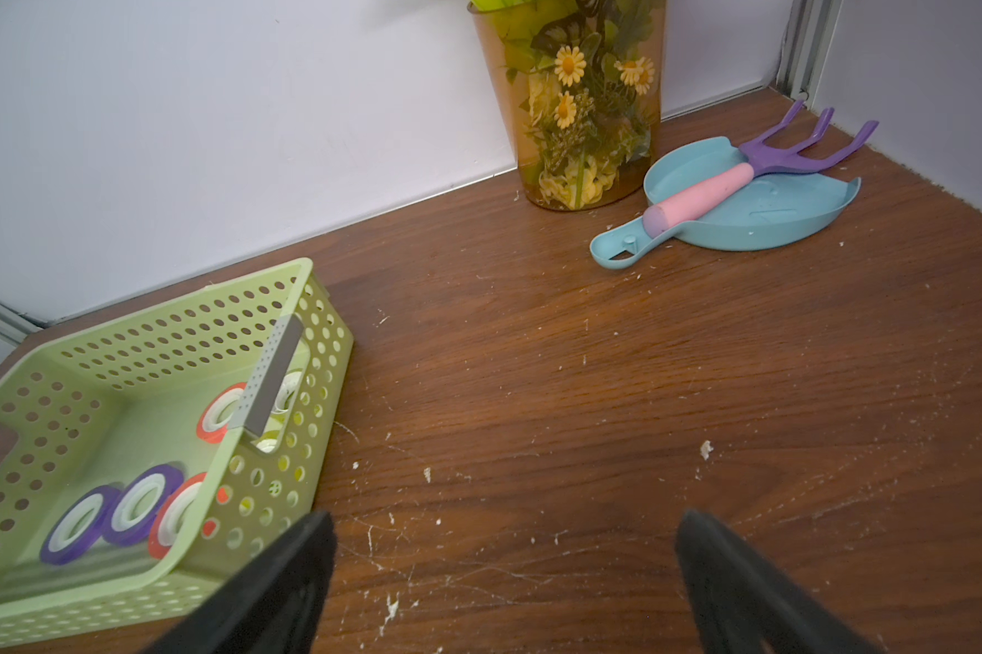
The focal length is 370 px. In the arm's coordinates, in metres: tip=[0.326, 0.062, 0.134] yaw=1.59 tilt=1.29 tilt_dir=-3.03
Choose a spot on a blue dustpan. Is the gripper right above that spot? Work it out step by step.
Blue dustpan: at (782, 207)
Going straight down, the gripper lands at: (584, 631)
Error right in the picture ≈ 0.202 m
Error up in the picture ≈ 0.244 m
Picture right, in the arm's axes = (cos(yaw), sin(yaw)) = (cos(1.59), sin(1.59)) = (-0.019, 1.000)
Picture up, in the arm's axes = (-sin(yaw), cos(yaw)) = (-1.000, -0.019)
Move = error right * picture right + error up * picture up = 0.202 * (-0.019, 1.000) + 0.244 * (-1.000, -0.019) = (-0.248, 0.197) m
Goal = tip + move = (0.326, 0.062) + (-0.248, 0.197) = (0.078, 0.259) m
Distance to move = sqrt((-0.248)^2 + 0.197^2) = 0.317 m
Lined up (within 0.02 m)? 0.317 >= 0.02, so no
